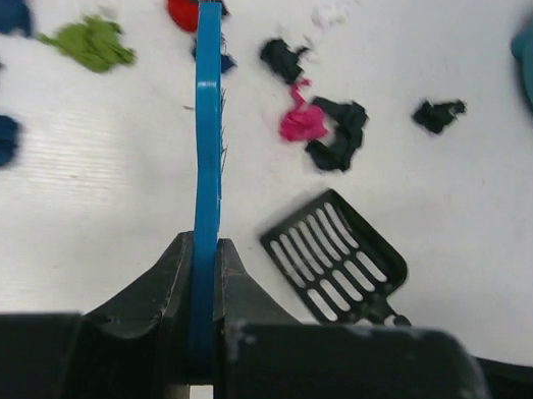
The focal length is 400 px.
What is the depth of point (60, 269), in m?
0.349
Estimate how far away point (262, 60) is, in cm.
40.5
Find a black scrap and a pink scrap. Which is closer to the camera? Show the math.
Black scrap: pixel (433, 117), depth ≈ 44.6 cm
Pink scrap: pixel (302, 123), depth ≈ 40.1 cm
Depths: 40.1 < 44.6
Closer to the camera: pink scrap
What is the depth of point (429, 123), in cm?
45.5
